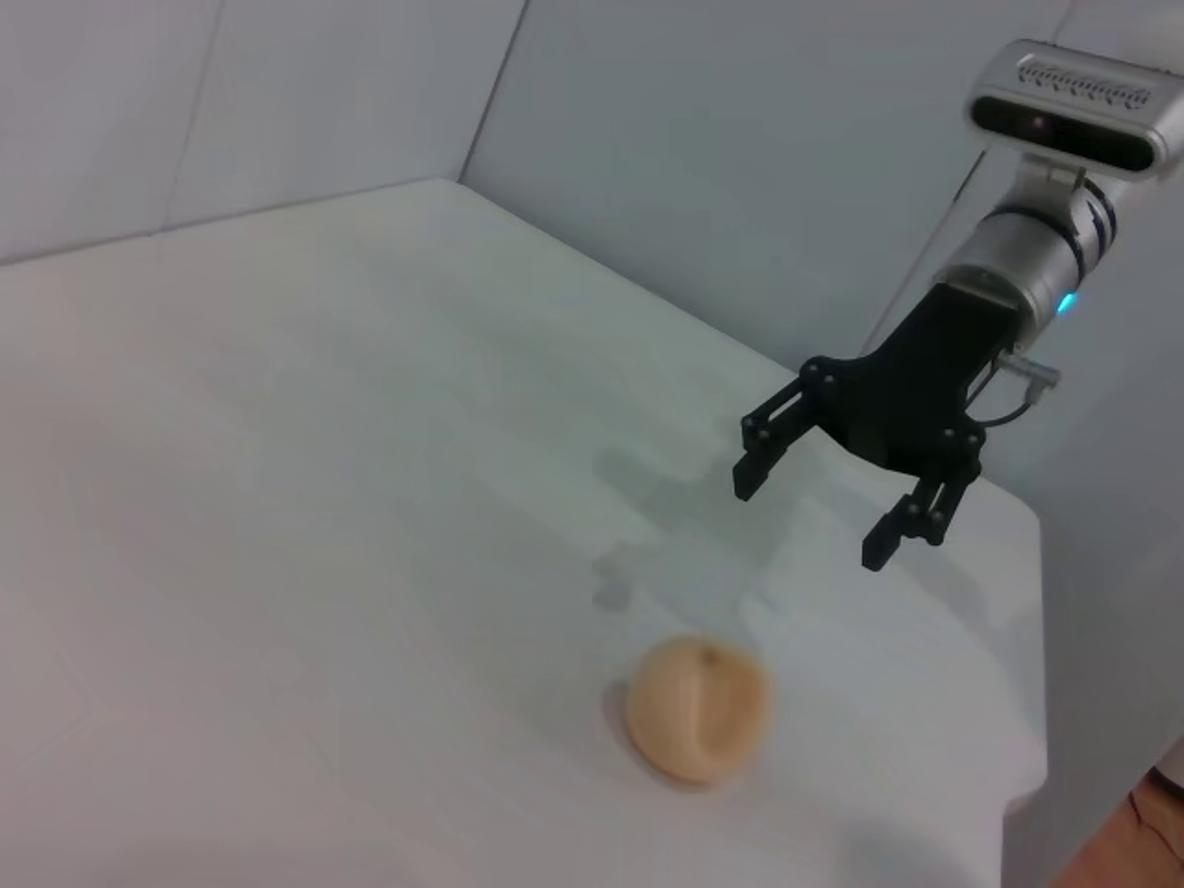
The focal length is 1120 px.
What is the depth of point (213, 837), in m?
0.365
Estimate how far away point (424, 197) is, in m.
0.897
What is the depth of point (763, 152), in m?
0.856
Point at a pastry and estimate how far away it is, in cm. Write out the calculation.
Location: (698, 707)
Edges: (626, 686), (764, 733)
Span in the image = √((764 - 626)² + (733 - 686)²) = 146 px
Physical span ≈ 5.9 cm
Distance from the camera = focal length · physical span / span in the image = 1120 · 5.9 / 146 = 45.3 cm
